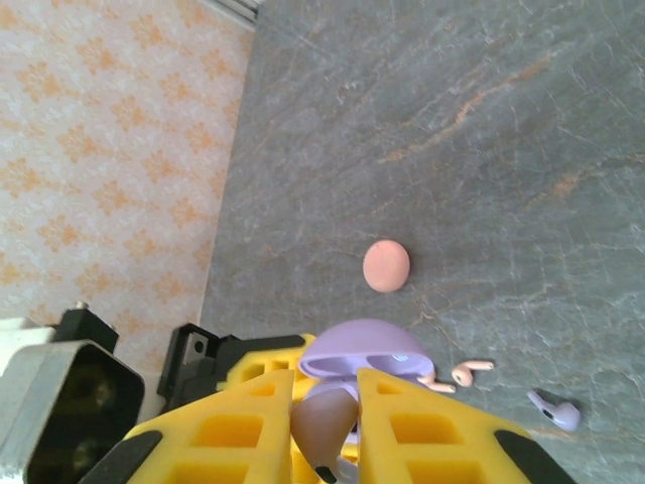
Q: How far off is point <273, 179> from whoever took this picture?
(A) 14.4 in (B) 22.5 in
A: B
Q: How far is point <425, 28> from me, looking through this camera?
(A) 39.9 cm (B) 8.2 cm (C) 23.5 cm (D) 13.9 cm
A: A
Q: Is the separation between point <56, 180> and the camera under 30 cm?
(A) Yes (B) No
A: B
